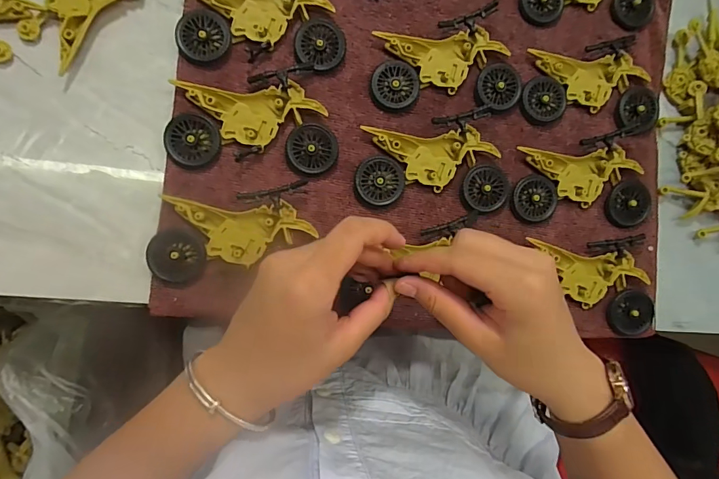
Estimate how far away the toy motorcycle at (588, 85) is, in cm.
34.0
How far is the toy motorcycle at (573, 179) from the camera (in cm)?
33.2
